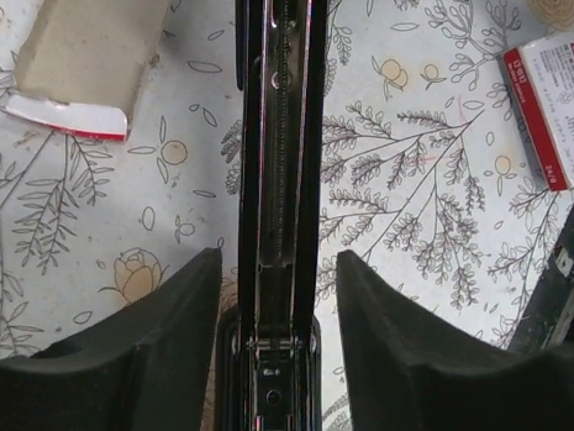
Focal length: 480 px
1. Report the depth value at point (180,276). [centimeters] Answer in JSON.
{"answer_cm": 12.1}
2. Is point (98,237) located more distant from the camera compared to the stapler located at (280,119)? Answer in JSON.
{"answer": true}
3. please estimate depth for point (533,217)
[centimeters] Answer in JSON.
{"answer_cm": 22.5}
